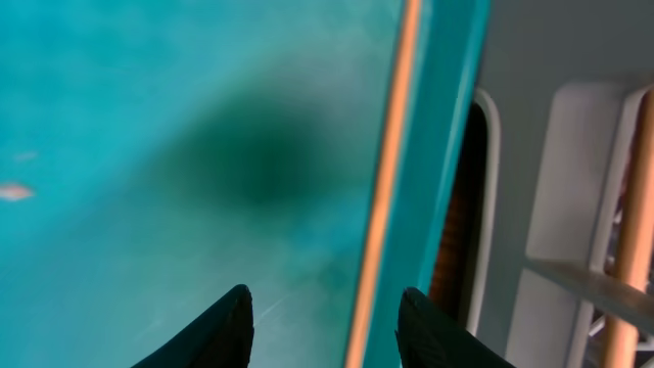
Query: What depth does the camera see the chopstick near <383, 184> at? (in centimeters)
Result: 14.1
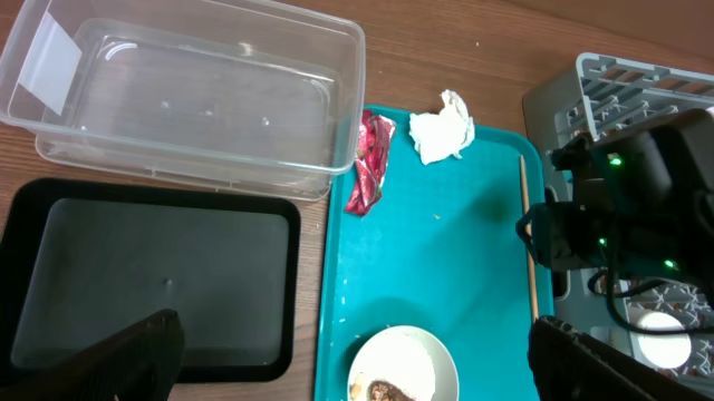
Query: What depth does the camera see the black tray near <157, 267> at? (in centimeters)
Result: 38.3
